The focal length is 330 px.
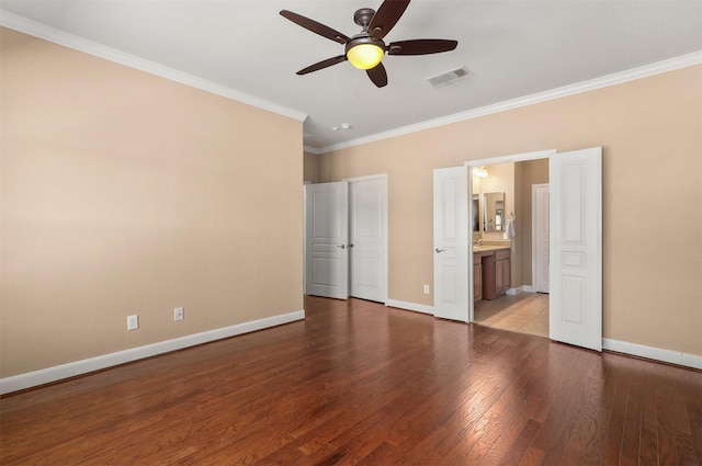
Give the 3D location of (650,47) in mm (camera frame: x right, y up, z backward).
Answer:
(2677, 1654, -2961)

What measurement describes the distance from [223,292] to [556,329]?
3.84 m

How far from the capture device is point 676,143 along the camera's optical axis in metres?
3.19

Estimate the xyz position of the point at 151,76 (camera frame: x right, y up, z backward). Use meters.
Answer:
(-2.00, 1.58, -3.33)

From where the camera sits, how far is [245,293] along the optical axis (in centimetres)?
408

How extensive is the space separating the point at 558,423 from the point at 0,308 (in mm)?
4111

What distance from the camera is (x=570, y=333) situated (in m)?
3.65

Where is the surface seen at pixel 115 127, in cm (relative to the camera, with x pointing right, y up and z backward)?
(-220, 99, -311)

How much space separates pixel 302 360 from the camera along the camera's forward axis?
3.25m

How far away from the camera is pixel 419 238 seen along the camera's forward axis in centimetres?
516

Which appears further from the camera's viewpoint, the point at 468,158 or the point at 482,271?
the point at 482,271

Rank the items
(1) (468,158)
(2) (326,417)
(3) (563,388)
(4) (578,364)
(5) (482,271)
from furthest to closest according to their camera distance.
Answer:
1. (5) (482,271)
2. (1) (468,158)
3. (4) (578,364)
4. (3) (563,388)
5. (2) (326,417)

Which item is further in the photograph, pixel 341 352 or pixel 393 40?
pixel 341 352

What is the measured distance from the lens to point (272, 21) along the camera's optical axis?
8.52ft

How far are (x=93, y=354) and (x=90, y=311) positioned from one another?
1.27 ft

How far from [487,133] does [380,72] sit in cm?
240

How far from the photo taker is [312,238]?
644 cm

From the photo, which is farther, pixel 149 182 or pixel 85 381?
pixel 149 182

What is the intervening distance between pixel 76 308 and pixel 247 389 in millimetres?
1682

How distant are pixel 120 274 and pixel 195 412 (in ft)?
5.23

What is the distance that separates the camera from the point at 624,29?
2.69 meters

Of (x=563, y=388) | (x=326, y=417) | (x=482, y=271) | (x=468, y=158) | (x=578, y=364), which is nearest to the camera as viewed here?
(x=326, y=417)

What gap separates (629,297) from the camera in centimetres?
343
